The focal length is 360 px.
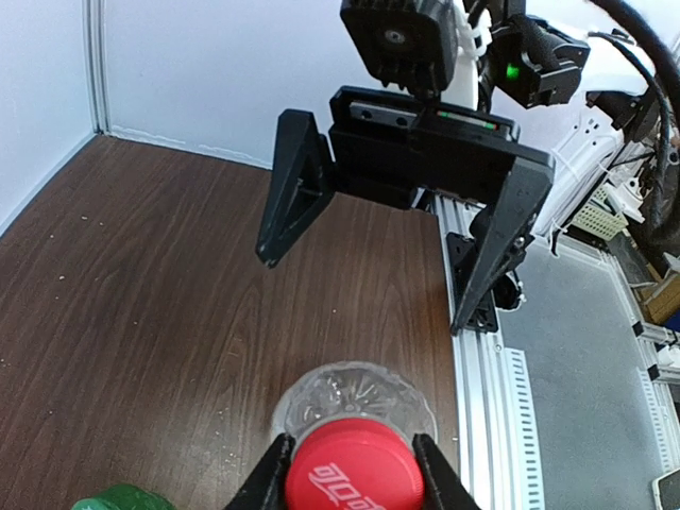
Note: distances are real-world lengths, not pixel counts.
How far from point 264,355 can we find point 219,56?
1.622 feet

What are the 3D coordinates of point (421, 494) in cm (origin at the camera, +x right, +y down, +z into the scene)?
(1.6, 5.0, 6.6)

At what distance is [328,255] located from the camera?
521 mm

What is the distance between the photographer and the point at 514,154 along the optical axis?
0.143 m

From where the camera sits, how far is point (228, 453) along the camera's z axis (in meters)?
0.312

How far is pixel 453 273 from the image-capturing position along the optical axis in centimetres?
56.4

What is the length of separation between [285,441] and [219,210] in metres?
0.490

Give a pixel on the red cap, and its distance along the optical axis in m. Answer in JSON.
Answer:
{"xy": [354, 465], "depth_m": 0.066}

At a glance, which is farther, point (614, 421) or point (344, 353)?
point (614, 421)

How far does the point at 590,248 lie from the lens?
0.785 m

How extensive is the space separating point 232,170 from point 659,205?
2172mm

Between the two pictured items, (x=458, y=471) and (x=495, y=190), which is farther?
(x=458, y=471)

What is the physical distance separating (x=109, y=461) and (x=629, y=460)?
2.391 feet

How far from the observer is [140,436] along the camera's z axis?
29.2 cm

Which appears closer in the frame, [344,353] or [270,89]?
[344,353]

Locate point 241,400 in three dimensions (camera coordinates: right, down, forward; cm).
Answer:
(-11.5, 14.3, 35.3)

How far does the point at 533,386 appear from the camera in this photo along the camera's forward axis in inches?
18.18

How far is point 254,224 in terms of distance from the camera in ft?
1.706
